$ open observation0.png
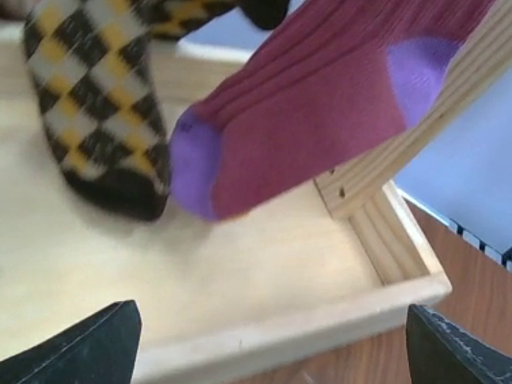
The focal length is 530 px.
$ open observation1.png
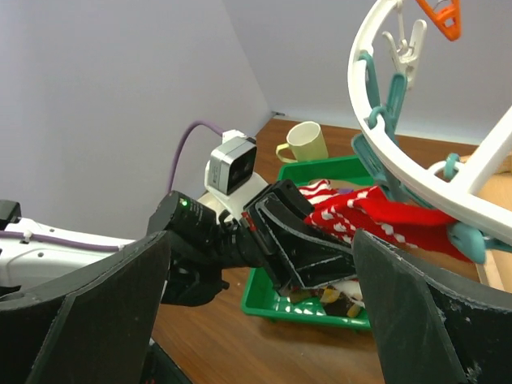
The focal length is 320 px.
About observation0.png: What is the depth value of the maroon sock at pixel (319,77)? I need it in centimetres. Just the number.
24.5

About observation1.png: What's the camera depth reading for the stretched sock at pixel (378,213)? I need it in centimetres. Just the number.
19.3

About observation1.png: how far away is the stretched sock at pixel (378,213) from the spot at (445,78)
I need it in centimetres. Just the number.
58.8

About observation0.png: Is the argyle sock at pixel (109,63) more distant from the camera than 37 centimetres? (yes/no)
No.

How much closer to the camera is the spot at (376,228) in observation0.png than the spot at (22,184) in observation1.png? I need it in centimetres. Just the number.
24.9

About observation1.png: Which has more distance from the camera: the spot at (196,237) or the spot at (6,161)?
spot at (6,161)

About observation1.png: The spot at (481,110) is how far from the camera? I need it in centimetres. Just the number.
63.0

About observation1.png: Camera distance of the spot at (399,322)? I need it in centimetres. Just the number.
9.8

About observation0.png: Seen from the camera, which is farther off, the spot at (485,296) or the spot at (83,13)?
spot at (485,296)

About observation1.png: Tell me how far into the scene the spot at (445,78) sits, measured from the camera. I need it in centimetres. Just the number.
63.2

